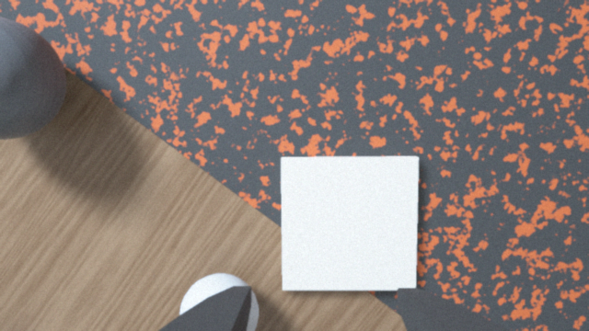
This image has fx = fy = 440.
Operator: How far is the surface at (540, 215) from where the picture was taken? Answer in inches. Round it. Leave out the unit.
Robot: 9
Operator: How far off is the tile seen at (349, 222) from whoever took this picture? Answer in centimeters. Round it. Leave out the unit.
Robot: 23
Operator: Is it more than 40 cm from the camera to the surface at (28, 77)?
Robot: No.
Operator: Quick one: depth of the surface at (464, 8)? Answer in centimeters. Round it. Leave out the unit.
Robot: 23
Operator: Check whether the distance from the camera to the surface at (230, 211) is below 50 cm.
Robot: Yes.
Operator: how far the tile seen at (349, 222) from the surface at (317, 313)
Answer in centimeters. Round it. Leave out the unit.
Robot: 6
